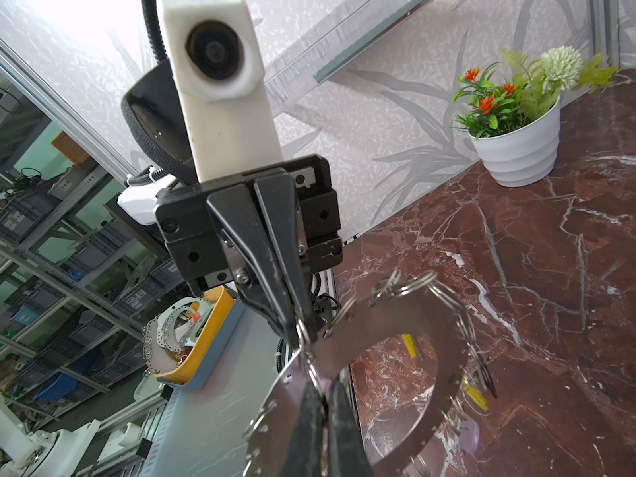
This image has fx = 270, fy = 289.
Please tell me whether the point at 261,73 or the point at 190,318 is farther from the camera. -> the point at 190,318
Pick the nearer of the point at 368,71 and the point at 82,275. -> the point at 368,71
What's the length of the vector from the point at 190,318 to the point at 607,352? No need to be exact. -> 85 centimeters
Which is farther away in this picture, the point at 507,403 or the point at 30,442? -> the point at 30,442
How far back from the lens is the point at 607,352? No need to be exact. -> 27 centimeters
Between the point at 261,73 and the point at 82,275, what's the distance? No need to be exact. -> 291 centimeters
